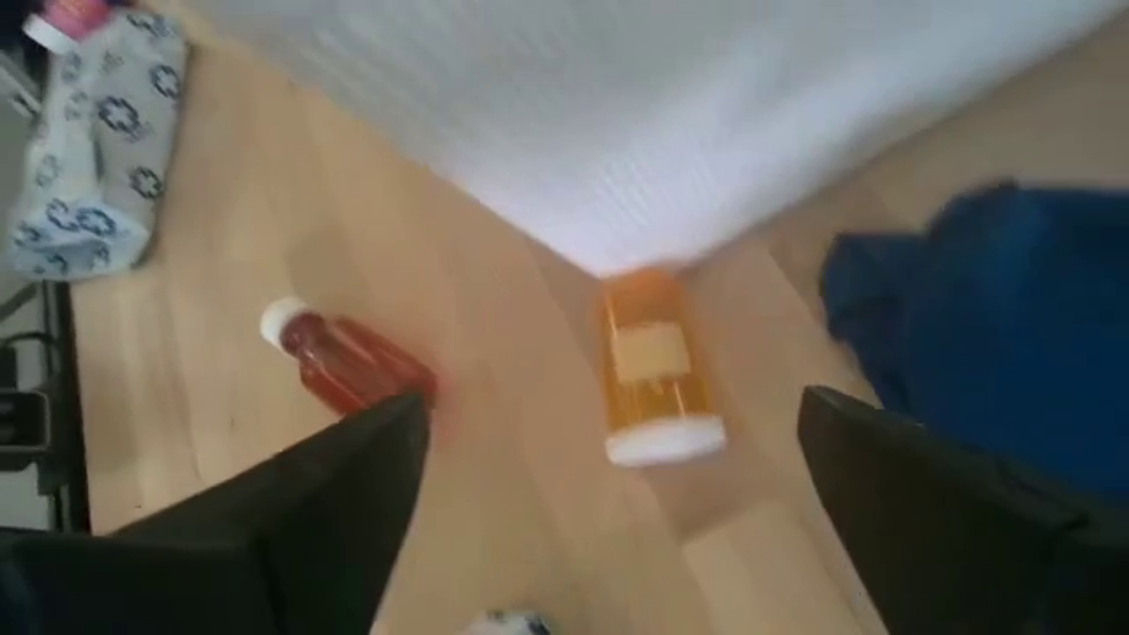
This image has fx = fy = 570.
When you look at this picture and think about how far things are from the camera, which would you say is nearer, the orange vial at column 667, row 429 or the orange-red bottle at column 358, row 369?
orange vial
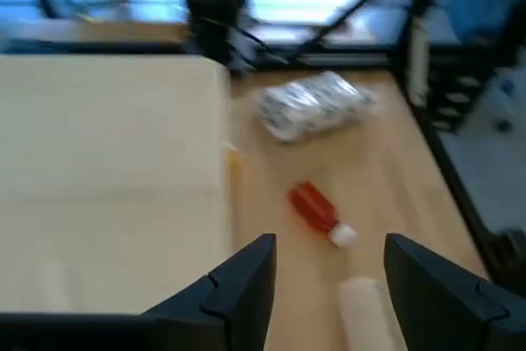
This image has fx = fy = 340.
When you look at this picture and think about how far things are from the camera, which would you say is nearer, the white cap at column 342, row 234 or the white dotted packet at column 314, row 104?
white cap
